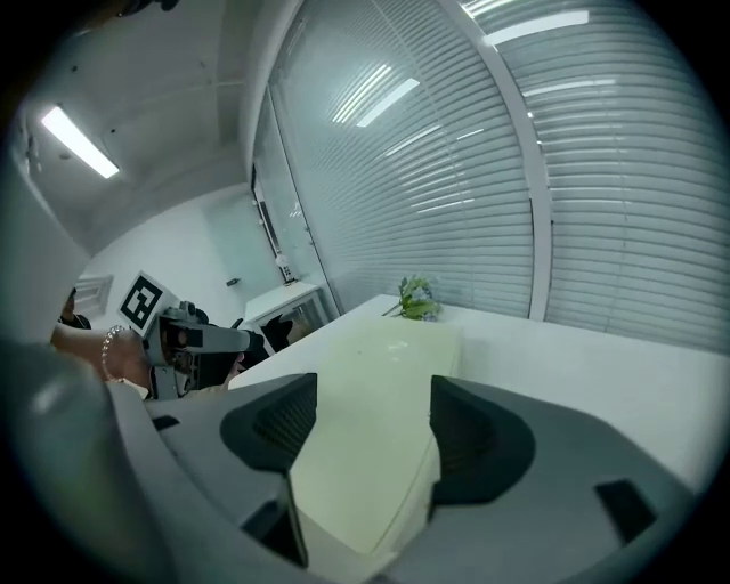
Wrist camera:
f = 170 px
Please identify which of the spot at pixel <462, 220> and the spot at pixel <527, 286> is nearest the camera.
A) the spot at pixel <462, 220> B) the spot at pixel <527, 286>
B
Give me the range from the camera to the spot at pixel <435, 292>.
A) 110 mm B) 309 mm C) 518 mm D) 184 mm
C
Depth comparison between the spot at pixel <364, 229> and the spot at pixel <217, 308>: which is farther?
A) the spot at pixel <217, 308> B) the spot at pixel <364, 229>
A
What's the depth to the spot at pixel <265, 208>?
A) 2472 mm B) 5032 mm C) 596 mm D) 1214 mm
A
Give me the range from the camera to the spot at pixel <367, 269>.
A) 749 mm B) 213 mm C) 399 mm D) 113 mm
A
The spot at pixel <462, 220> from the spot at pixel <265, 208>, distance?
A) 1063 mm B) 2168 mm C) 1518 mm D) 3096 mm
D
